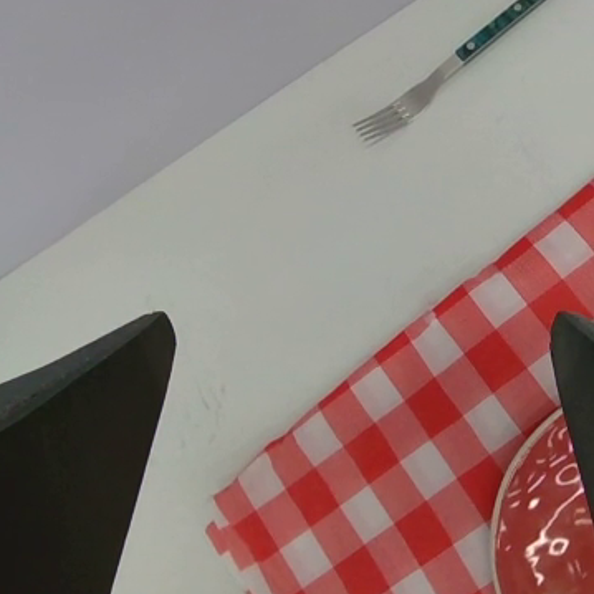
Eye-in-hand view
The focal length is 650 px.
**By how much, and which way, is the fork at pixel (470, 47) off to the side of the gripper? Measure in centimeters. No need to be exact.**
right: 8

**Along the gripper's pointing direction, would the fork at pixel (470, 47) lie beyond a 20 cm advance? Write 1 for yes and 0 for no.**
1

